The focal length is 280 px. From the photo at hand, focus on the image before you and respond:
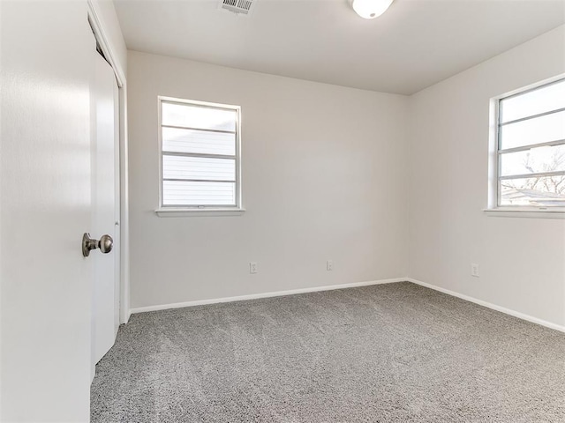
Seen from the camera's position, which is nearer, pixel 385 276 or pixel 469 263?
pixel 469 263

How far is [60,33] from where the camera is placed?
25.9 inches

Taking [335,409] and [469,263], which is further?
[469,263]

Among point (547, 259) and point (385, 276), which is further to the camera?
point (385, 276)

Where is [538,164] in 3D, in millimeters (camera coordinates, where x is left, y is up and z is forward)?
(-2408, 443, 2664)

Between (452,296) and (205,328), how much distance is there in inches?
109

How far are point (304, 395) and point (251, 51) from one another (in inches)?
114

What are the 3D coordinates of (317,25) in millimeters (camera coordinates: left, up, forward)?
(-291, 1559, 2369)

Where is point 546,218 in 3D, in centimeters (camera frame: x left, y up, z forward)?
(-235, -7, 253)

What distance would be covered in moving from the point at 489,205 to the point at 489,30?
1.65m

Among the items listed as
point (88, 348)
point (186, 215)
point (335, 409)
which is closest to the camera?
point (88, 348)

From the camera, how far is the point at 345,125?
143 inches

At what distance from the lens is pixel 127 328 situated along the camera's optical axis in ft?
7.97

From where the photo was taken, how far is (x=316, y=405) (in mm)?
1503

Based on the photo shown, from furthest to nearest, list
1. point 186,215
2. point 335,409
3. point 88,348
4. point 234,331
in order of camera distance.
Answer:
1. point 186,215
2. point 234,331
3. point 335,409
4. point 88,348

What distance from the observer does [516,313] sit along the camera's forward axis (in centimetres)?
273

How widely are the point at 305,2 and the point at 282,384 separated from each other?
2623 mm

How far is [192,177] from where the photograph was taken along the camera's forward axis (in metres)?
3.07

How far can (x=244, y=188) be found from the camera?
3168 millimetres

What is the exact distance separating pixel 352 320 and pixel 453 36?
272 cm

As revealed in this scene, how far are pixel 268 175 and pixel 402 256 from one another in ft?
7.29

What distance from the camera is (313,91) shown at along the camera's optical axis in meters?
3.47

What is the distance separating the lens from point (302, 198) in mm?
3439
